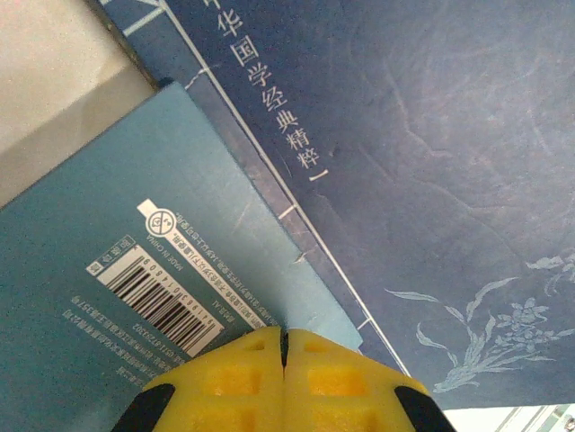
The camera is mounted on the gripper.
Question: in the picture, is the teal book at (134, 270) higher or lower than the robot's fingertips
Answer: Higher

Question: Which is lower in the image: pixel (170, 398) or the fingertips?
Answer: Pixel (170, 398)

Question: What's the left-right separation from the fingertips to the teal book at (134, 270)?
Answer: Left by 3.0 centimeters

